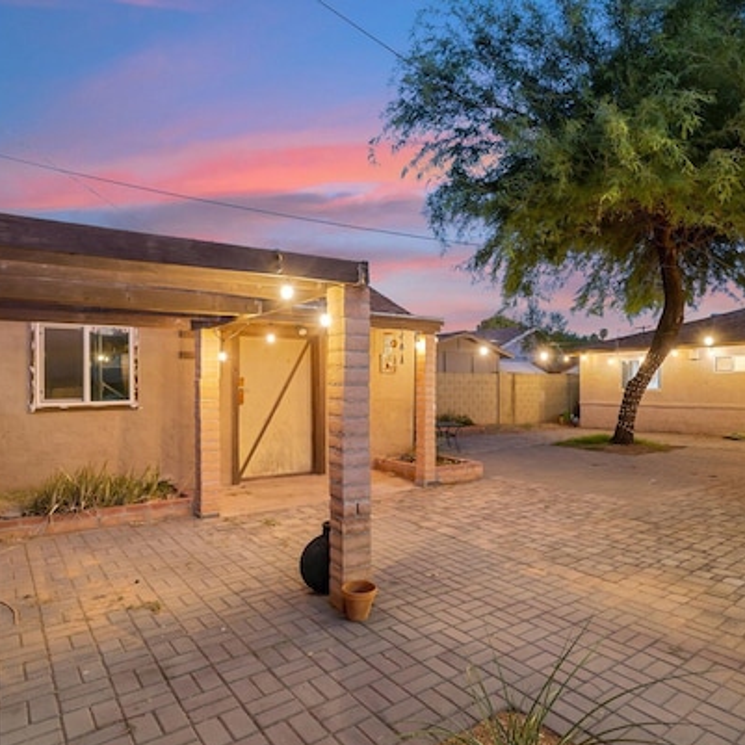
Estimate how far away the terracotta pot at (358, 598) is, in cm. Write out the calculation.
Opposite edges: (359, 579), (359, 622)
Physical size: about 31.3 cm
Size in the image = 622 - 579 = 43 px
Focal length: about 530 px
Distance from the camera = focal length * physical size / size in the image = 530 * 31.3 / 43 = 385.8 cm
